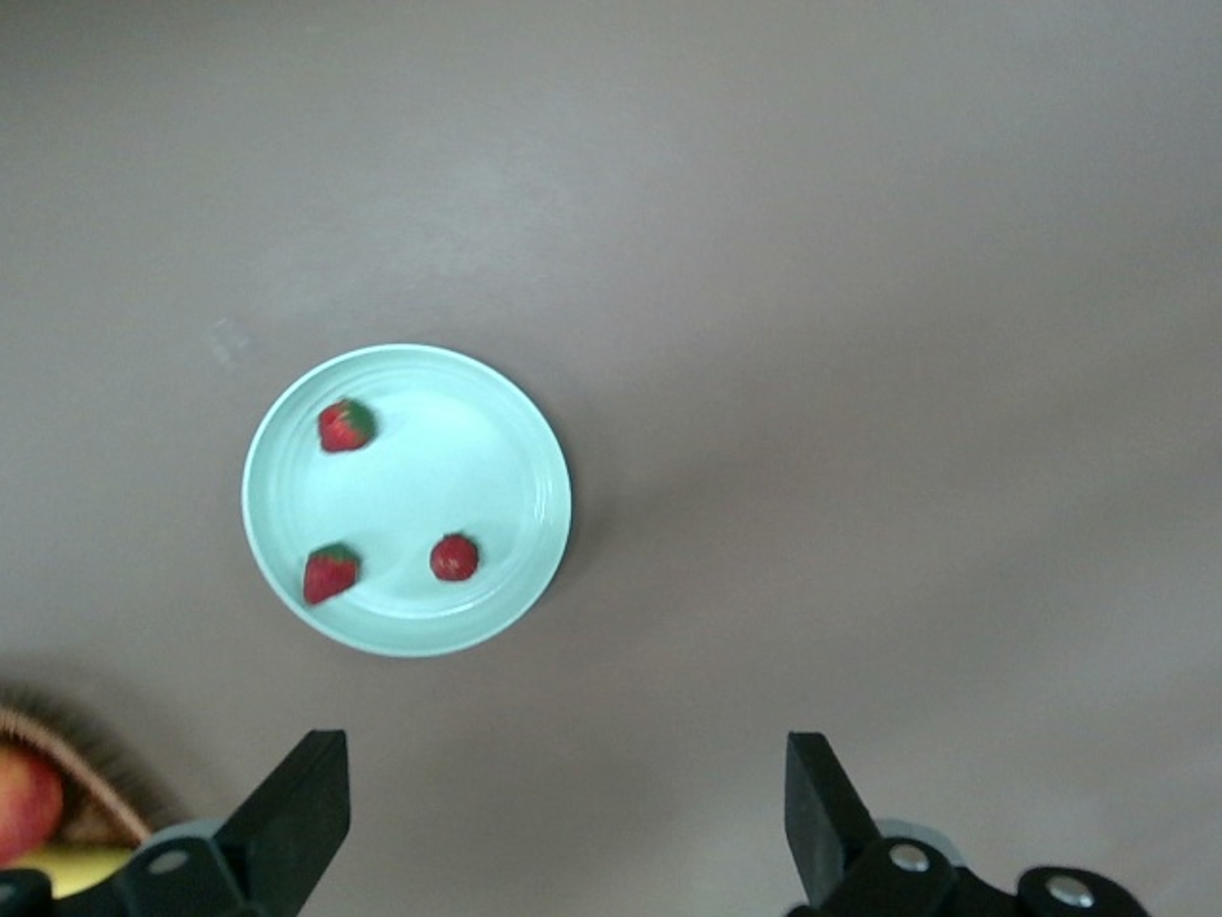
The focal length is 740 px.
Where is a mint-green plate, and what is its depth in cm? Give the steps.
Pixel: (464, 457)
Opposite edges: (243, 500), (569, 500)
Size in pixels = 569 - 243 = 326 px
Physical size ≈ 19.9 cm
Distance = focal length × physical size / size in pixels = 740 × 19.9 / 326 = 45.2 cm
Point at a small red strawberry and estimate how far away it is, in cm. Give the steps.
Pixel: (333, 568)
Opposite edges: (305, 582), (358, 556)
Size in pixels = √((358 - 305)² + (582 - 556)²) = 59 px
Physical size ≈ 3.5 cm
Distance = focal length × physical size / size in pixels = 740 × 3.5 / 59 = 43.9 cm
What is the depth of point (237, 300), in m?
0.444
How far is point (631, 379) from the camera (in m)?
0.481
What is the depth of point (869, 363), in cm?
49.9
